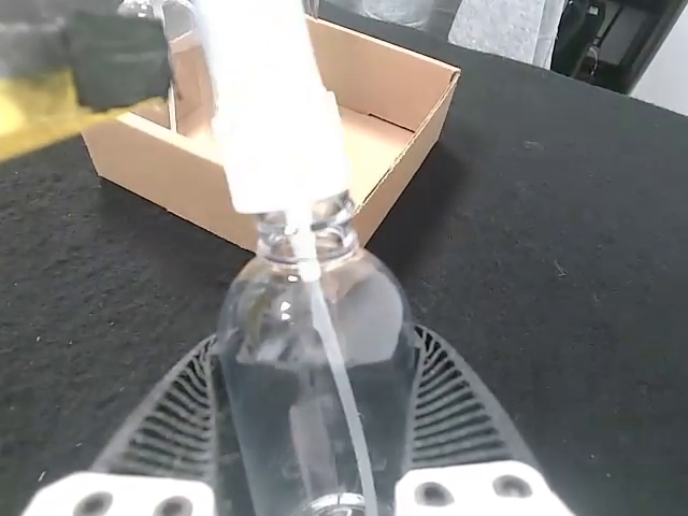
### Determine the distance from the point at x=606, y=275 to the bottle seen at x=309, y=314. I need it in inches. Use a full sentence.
The estimated distance from the bottle seen at x=309, y=314 to the point at x=606, y=275 is 8.9 inches.

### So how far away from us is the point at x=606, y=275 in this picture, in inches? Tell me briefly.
The depth of the point at x=606, y=275 is 10.2 inches.

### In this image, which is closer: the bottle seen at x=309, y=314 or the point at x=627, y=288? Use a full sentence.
In the depth comparison of the bottle seen at x=309, y=314 and the point at x=627, y=288, the closer one is the bottle seen at x=309, y=314.

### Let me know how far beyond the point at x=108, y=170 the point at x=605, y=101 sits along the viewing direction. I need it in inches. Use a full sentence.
The depth of the point at x=605, y=101 exceeds that of the point at x=108, y=170 by 4.5 inches.

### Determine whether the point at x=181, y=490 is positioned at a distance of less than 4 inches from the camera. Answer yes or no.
Yes

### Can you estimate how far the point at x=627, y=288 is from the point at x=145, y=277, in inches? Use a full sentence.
The point at x=627, y=288 lies at a distance from the point at x=145, y=277 of about 9.6 inches.

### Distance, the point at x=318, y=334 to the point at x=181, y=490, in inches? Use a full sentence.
From the point at x=318, y=334 to the point at x=181, y=490 it is 1.3 inches.

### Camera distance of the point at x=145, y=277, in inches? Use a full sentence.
In camera coordinates, the point at x=145, y=277 has a depth of 9.2 inches.

